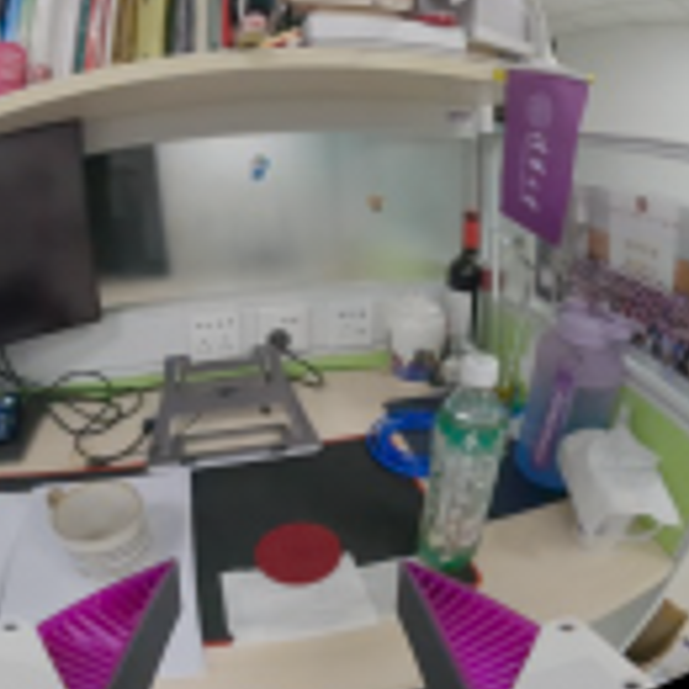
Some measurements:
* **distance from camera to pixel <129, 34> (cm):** 39.7
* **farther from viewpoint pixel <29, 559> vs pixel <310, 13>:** pixel <310, 13>
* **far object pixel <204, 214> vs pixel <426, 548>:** pixel <204, 214>
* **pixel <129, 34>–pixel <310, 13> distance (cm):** 20.7
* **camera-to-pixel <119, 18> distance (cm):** 36.9
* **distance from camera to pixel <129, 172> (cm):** 63.2
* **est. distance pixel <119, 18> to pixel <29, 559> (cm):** 60.6
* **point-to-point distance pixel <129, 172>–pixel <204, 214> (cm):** 14.0
